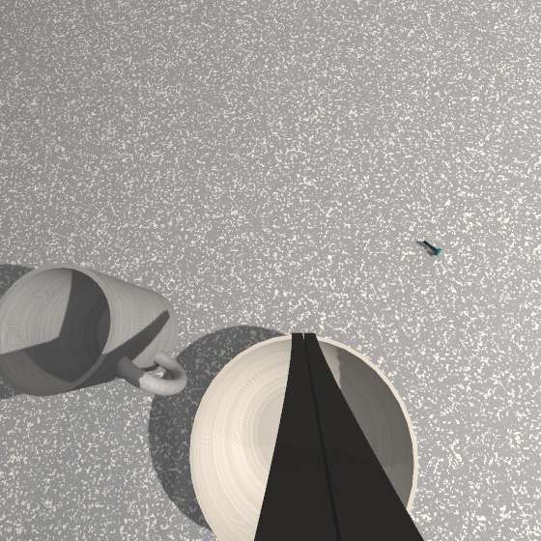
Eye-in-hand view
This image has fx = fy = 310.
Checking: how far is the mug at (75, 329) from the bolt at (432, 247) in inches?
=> 12.1 inches
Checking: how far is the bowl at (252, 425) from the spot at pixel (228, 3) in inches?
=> 17.4 inches
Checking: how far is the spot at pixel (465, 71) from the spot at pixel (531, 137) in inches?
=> 3.7 inches
